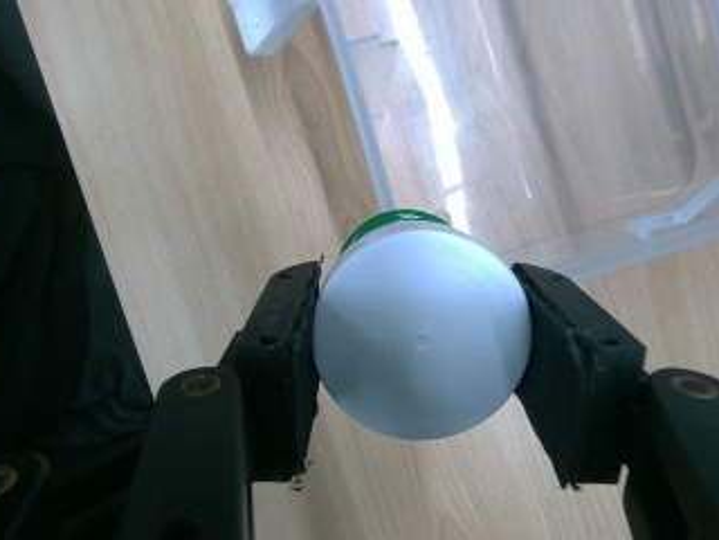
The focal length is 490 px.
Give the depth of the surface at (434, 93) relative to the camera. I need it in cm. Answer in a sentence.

The distance between the lens and the surface at (434, 93) is 26.2 centimetres.

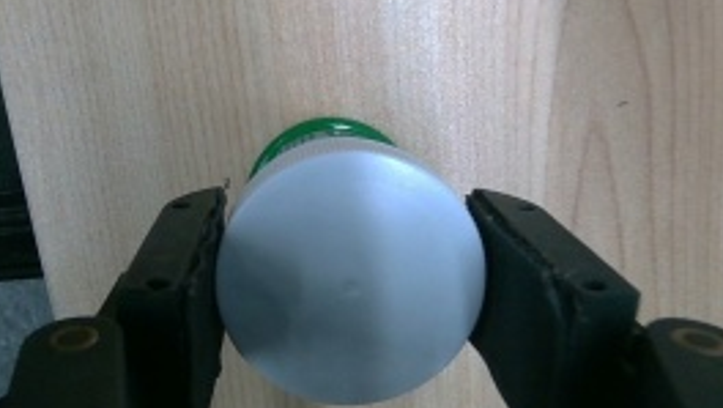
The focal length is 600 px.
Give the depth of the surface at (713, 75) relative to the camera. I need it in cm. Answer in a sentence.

The distance between the lens and the surface at (713, 75) is 14.2 centimetres.

